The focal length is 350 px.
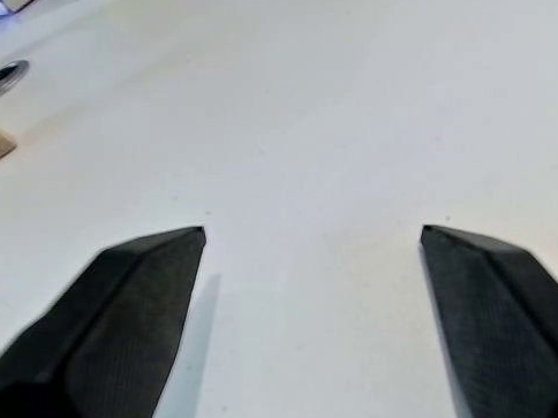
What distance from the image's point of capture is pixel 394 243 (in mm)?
106

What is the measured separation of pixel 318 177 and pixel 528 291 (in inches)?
3.31

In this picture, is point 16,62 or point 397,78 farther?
point 16,62

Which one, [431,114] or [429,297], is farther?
[431,114]

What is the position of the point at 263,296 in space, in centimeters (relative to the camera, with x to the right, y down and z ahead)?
(-0.5, 2.8, 11.0)

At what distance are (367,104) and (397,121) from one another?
0.017 metres

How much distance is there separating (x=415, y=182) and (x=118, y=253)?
92mm

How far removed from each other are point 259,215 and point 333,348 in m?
0.056

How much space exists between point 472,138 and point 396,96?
38mm

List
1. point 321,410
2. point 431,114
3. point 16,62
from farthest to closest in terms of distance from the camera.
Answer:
1. point 16,62
2. point 431,114
3. point 321,410

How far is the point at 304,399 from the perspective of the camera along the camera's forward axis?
0.286 feet

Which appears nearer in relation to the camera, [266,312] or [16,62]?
[266,312]

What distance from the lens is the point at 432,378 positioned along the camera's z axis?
0.264 feet

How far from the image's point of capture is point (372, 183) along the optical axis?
12.2 cm

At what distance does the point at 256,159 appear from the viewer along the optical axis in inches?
5.89

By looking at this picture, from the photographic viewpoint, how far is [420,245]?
0.103 m

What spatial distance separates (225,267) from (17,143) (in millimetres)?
195

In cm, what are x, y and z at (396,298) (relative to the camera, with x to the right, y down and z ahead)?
(3.3, 2.5, 9.5)

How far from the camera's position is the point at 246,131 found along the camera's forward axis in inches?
6.43

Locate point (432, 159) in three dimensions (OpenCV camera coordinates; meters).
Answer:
(0.054, -0.017, 0.120)

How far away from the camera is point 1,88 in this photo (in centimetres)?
31.3

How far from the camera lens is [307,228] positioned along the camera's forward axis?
0.394ft

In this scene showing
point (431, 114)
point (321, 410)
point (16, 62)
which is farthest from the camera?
point (16, 62)
